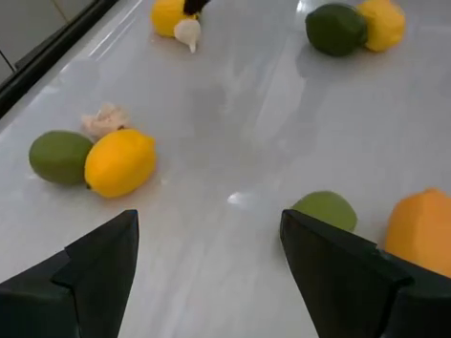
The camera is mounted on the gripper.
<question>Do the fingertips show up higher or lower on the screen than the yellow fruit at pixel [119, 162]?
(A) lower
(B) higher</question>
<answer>A</answer>
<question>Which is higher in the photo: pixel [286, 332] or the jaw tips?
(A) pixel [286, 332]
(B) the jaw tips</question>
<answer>B</answer>
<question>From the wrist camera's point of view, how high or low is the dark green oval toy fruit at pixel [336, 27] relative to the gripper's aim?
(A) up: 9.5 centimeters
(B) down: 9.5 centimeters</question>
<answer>A</answer>
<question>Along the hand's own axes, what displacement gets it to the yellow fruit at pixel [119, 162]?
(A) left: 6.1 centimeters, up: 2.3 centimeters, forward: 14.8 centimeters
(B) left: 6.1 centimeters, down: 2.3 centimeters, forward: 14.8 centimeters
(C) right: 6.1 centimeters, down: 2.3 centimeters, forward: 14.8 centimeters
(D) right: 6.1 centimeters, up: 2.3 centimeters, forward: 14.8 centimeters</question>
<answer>B</answer>
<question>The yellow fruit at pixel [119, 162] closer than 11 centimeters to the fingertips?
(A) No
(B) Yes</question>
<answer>A</answer>
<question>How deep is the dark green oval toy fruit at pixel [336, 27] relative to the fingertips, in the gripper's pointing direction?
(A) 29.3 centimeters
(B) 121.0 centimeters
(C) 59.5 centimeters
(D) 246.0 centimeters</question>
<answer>A</answer>
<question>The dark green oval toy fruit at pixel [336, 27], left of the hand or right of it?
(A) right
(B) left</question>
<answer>A</answer>
